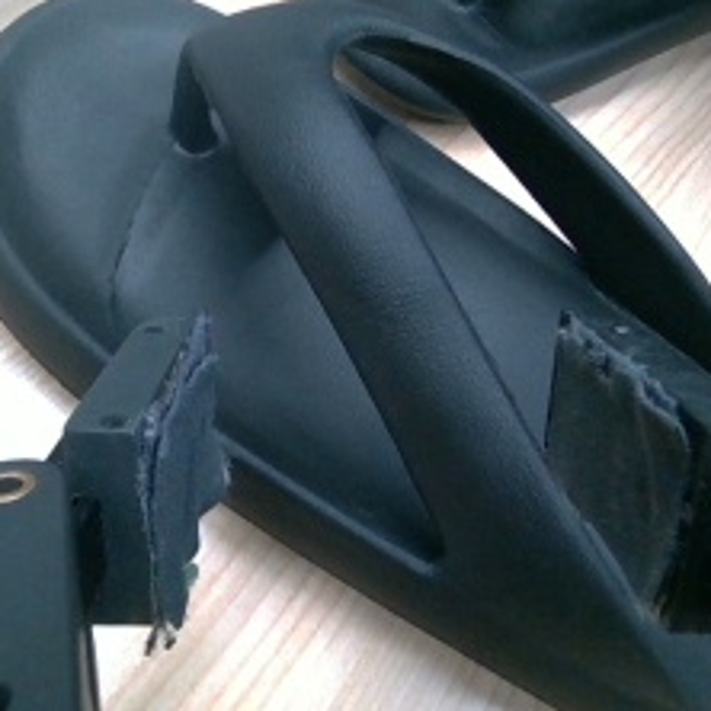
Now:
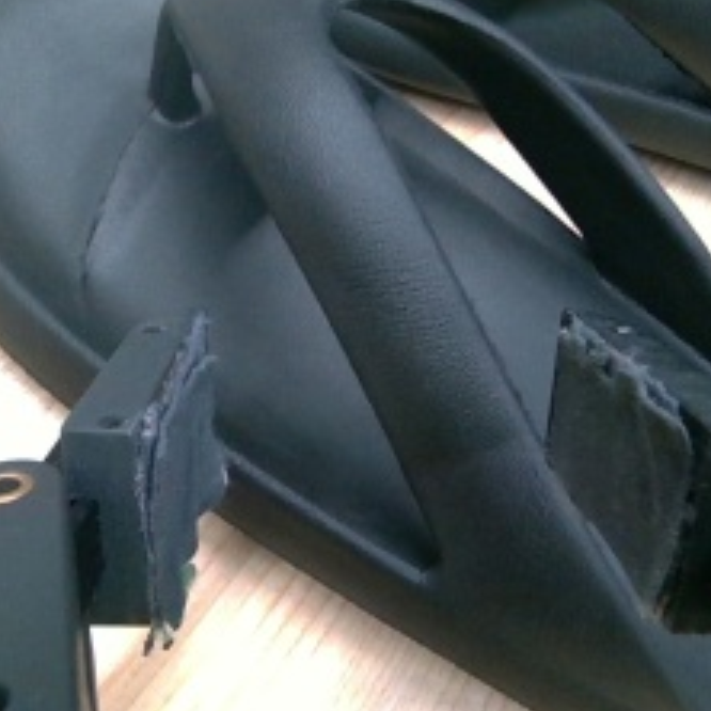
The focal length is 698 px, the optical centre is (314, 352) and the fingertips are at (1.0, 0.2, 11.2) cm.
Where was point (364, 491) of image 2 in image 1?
[371, 488]
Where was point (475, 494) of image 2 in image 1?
[476, 493]
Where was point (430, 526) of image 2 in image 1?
[435, 523]
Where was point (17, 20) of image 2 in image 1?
[49, 65]
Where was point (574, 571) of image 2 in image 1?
[573, 569]
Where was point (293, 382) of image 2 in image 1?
[302, 388]
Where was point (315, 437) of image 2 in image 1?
[326, 440]
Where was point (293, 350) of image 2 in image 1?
[303, 359]
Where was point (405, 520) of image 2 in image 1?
[411, 516]
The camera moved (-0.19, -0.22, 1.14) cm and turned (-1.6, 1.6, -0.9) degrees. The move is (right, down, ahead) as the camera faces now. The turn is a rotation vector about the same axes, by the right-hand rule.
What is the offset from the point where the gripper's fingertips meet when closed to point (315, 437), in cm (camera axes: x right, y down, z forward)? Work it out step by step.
Match in image 1: (326, 440)
Lens distortion: small
Without the rotation = (326, 440) rotated by (1.6, -1.6, 0.9) degrees = (305, 420)
Disparity in y = 420 - 437 = -17 px
Pixels from centre = 420 - 352 = 68 px
Depth = (focal length * move down - pixels from centre * move ahead) / disparity = (698 * (-0.22) - 68 * 1.14) / (-17) = (-153.56 - 77.52) / (-17) = -231.08 / (-17) = 13.6 cm
Right of the camera = (x - centre x) * depth / focal length = (315 - 314) * 13.6 / 698 = 0.0 cm
Down from the camera = (y - centre y) * depth / focal length = (437 - 352) * 13.6 / 698 = 1.7 cm
Offset = (right, down, depth) - fingertips = (0.0, 1.7, 13.6) - (1.0, 0.2, 11.2) = (-1.0, 1.5, 2.4) cm
Between the fingers? no
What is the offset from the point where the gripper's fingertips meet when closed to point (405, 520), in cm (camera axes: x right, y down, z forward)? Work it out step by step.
Match in image 1: (411, 516)
Lens distortion: small
Without the rotation = (411, 516) rotated by (1.6, -1.6, 0.9) degrees = (388, 496)
Disparity in y = 496 - 520 = -24 px
Pixels from centre = 496 - 352 = 144 px
Depth = (focal length * move down - pixels from centre * move ahead) / disparity = (698 * (-0.22) - 144 * 1.14) / (-24) = (-153.56 - 164.16) / (-24) = -317.72 / (-24) = 13.2 cm
Right of the camera = (x - centre x) * depth / focal length = (405 - 314) * 13.2 / 698 = 1.7 cm
Down from the camera = (y - centre y) * depth / focal length = (520 - 352) * 13.2 / 698 = 3.2 cm
Offset = (right, down, depth) - fingertips = (1.7, 3.2, 13.2) - (1.0, 0.2, 11.2) = (0.7, 3.0, 2.0) cm
Between the fingers? no
